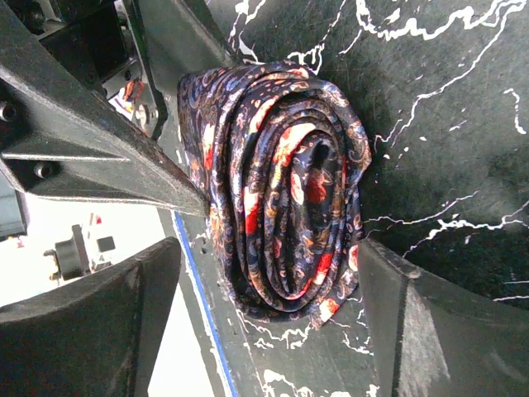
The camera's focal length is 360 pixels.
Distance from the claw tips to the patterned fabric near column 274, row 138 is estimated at 1.8 inches.
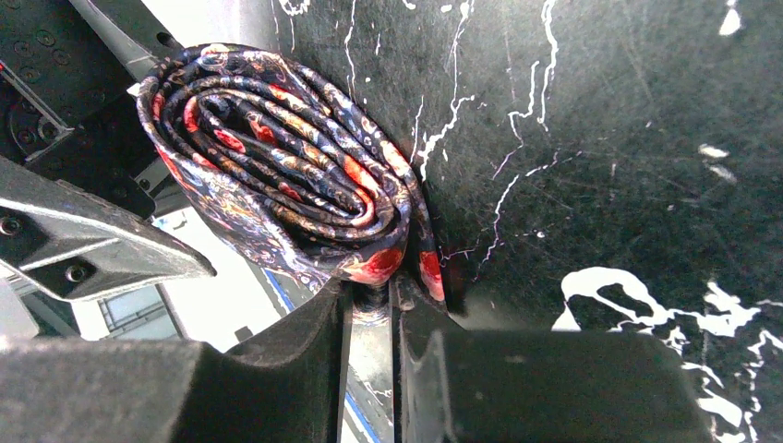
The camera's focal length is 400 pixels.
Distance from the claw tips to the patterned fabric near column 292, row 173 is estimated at 1.8 inches.
